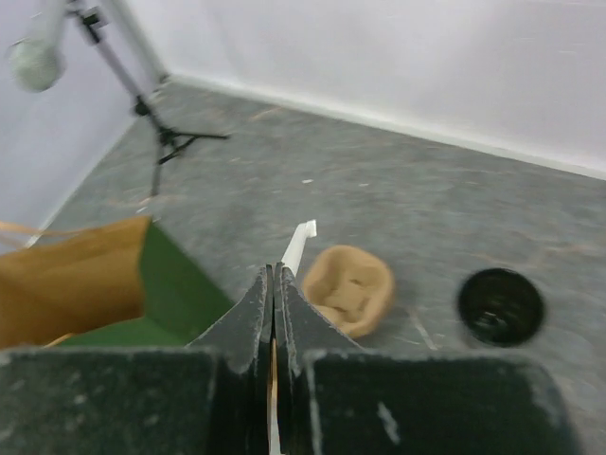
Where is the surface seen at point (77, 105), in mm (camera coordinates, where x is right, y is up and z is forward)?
(-489, 263, 854)

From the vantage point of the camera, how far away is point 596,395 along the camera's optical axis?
48.0cm

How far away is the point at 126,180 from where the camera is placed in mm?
822

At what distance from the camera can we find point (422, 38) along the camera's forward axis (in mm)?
597

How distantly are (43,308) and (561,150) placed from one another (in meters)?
0.76

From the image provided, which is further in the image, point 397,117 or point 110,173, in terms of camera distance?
point 110,173

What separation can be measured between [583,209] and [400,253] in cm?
26.0

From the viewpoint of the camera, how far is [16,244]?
0.81 m

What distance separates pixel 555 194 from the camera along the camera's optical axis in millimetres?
614

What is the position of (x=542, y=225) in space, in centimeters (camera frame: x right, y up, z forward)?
(33.7, 0.3, 59.6)

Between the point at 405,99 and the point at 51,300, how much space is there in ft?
2.03

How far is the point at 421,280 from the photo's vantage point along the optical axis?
59.0 cm

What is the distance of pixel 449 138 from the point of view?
2.312 ft

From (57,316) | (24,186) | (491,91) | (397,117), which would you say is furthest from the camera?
(24,186)

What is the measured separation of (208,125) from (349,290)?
1.624 ft

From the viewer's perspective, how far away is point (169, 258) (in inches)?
16.74

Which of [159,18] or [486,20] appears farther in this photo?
[159,18]
